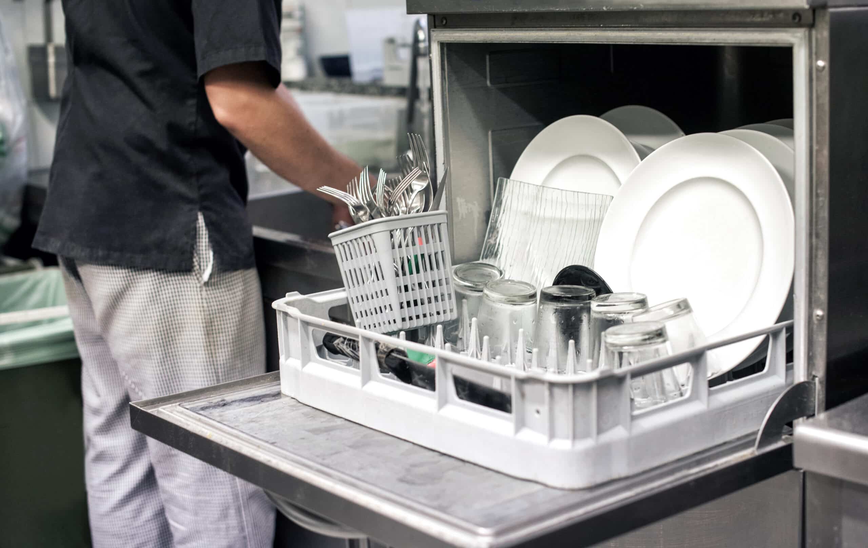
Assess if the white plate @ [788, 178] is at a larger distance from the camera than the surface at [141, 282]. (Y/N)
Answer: N
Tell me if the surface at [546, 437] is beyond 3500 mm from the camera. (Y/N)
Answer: N
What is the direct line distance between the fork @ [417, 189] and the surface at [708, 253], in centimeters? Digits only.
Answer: 38
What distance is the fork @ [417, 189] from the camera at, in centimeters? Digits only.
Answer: 188
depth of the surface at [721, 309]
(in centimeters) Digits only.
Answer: 179
